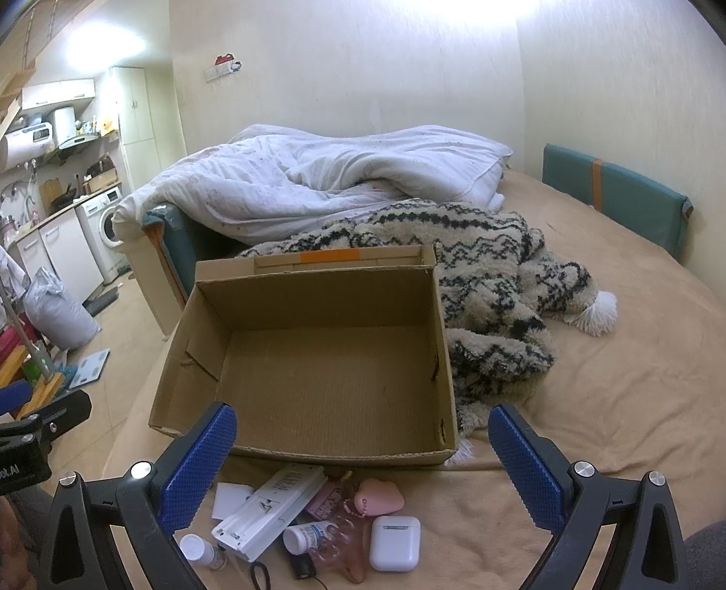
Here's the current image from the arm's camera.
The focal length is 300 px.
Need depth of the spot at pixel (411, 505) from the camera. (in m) about 0.231 metres
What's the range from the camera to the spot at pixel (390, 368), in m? about 0.350 metres
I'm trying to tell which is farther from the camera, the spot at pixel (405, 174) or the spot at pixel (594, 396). the spot at pixel (405, 174)
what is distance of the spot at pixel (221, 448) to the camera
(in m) about 0.087 metres
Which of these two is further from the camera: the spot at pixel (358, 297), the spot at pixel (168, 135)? the spot at pixel (168, 135)
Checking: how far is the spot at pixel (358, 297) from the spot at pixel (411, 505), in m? about 0.230 metres
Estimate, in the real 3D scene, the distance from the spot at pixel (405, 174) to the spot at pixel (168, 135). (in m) about 3.643 metres
